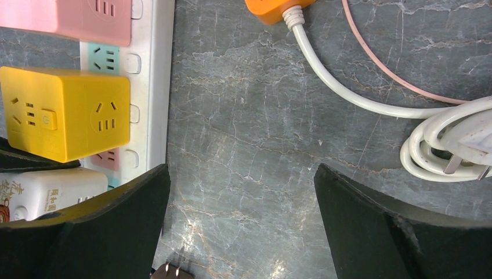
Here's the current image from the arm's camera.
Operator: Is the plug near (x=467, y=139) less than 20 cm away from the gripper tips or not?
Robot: yes
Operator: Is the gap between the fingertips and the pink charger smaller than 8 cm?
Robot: no
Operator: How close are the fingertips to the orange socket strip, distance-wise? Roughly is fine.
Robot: roughly 11 cm
